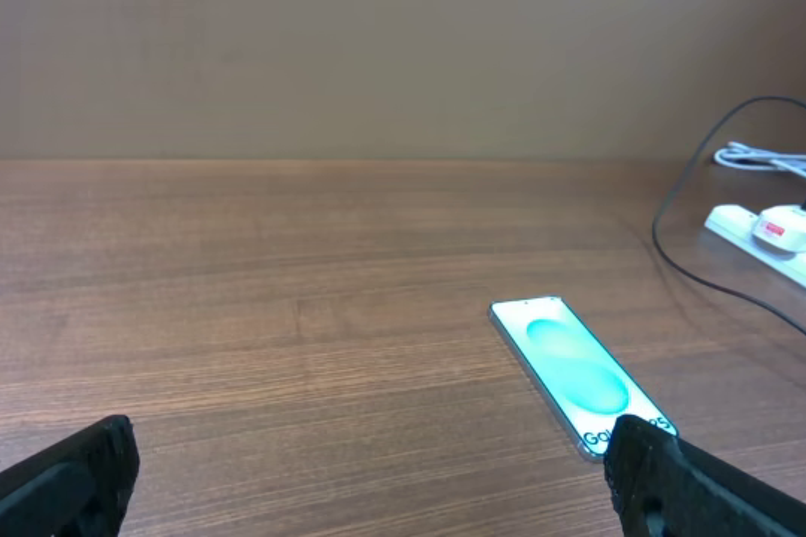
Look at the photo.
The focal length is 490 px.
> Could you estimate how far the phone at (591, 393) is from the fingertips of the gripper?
Distance is 28.1 centimetres.
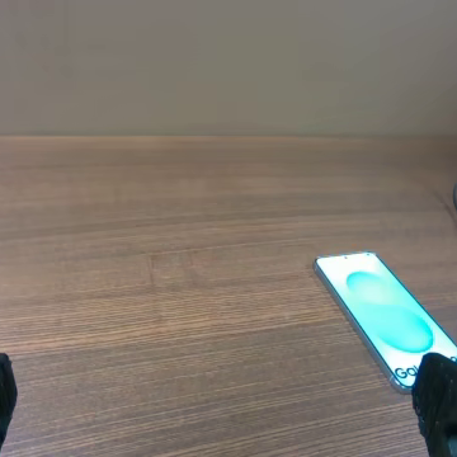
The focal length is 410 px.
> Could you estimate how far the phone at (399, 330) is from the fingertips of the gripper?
Distance is 28.2 centimetres.
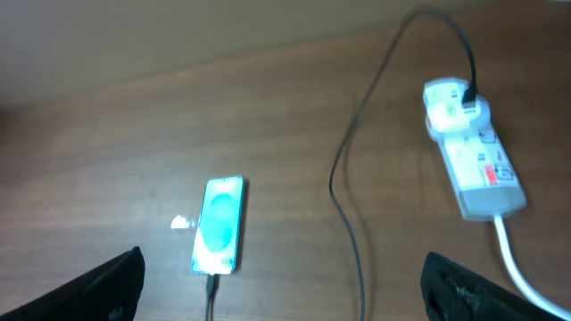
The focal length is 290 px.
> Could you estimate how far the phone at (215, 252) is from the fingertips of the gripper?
Distance is 34.8 centimetres.
